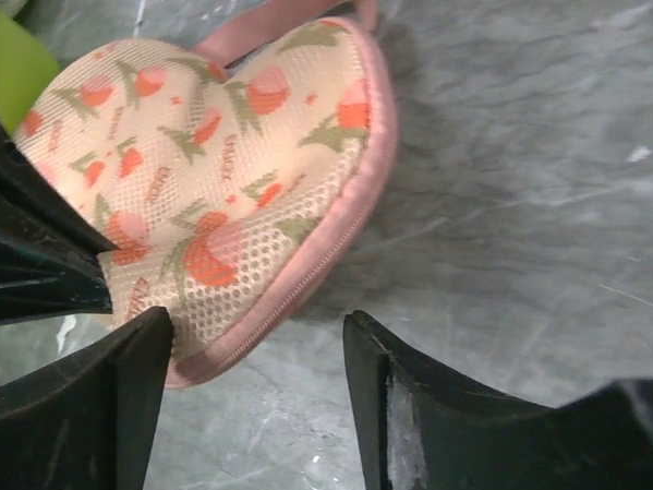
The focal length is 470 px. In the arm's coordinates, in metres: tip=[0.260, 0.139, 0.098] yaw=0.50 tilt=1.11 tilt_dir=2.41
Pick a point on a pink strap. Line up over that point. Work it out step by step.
Pink strap: pixel (261, 26)
Spot straight below the gripper: (256, 318)
Error right in the picture: about -0.058 m
Error up in the picture: about 0.167 m
Picture right, in the arm's axes = (cos(yaw), sin(yaw)) = (cos(0.50), sin(0.50)) = (0.878, 0.479)
Picture up, in the arm's axes = (-sin(yaw), cos(yaw)) = (-0.479, 0.878)
Move = error right * picture right + error up * picture up = -0.058 * (0.878, 0.479) + 0.167 * (-0.479, 0.878) = (-0.131, 0.119) m
Goal = tip + move = (0.260, 0.139) + (-0.131, 0.119) = (0.129, 0.258) m
Length of the move = sqrt((-0.131)^2 + 0.119^2) = 0.177 m
Lined up already (within 0.02 m)? 0.177 >= 0.02, so no
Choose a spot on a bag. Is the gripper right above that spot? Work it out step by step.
Bag: pixel (222, 168)
Spot straight below the gripper: (256, 318)
Error right in the picture: about -0.052 m
Error up in the picture: about 0.070 m
Picture right, in the arm's axes = (cos(yaw), sin(yaw)) = (cos(0.50), sin(0.50)) = (0.878, 0.479)
Picture up, in the arm's axes = (-sin(yaw), cos(yaw)) = (-0.479, 0.878)
Move = error right * picture right + error up * picture up = -0.052 * (0.878, 0.479) + 0.070 * (-0.479, 0.878) = (-0.079, 0.037) m
Goal = tip + move = (0.260, 0.139) + (-0.079, 0.037) = (0.181, 0.176) m
Length of the move = sqrt((-0.079)^2 + 0.037^2) = 0.087 m
Lined up (within 0.02 m)? 0.087 >= 0.02, so no
